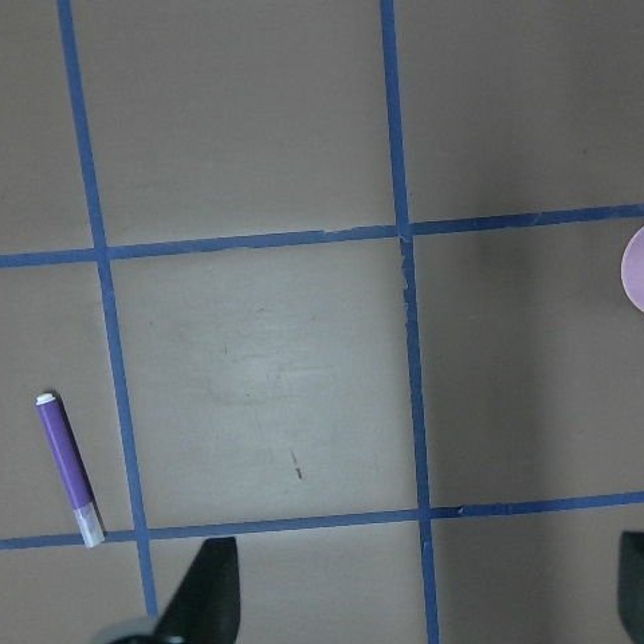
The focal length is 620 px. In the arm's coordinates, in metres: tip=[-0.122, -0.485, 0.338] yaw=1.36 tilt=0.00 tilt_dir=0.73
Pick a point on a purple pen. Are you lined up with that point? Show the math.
Purple pen: pixel (58, 432)
Spot straight below the gripper: (393, 346)
Error right in the picture ≈ -0.273 m
Error up in the picture ≈ -0.066 m
Picture right, in the arm's axes = (cos(yaw), sin(yaw)) = (cos(1.36), sin(1.36)) = (0.209, 0.978)
Picture up, in the arm's axes = (-sin(yaw), cos(yaw)) = (-0.978, 0.209)
Move = error right · picture right + error up · picture up = -0.273 · (0.209, 0.978) + (-0.066) · (-0.978, 0.209) = (0.007, -0.281) m
Target = tip + move = (-0.122, -0.485) + (0.007, -0.281) = (-0.115, -0.766) m
Length of the move = √(0.007² + (-0.281)²) = 0.281 m
Lined up (within 0.02 m)? 0.281 ≥ 0.02, so no
